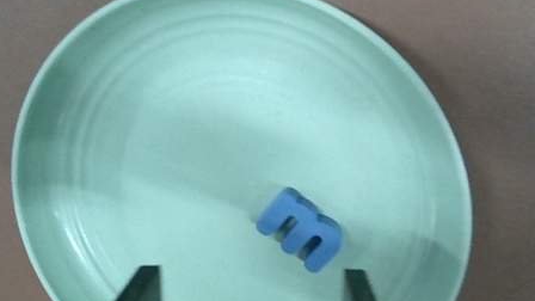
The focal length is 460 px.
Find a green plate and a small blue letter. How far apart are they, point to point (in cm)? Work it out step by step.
Green plate: pixel (133, 74), depth ≈ 20.8 cm
Small blue letter: pixel (299, 227), depth ≈ 20.5 cm
Offset across the image ≈ 10.1 cm
Depth offset = 20.8 - 20.5 = 0.3 cm
Straight-line distance = √(offset across the image² + depth offset²) = √(10.1² + 0.3²) = 10.1 cm
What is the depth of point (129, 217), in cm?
23.0
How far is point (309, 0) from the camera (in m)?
0.164
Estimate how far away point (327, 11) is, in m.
0.164
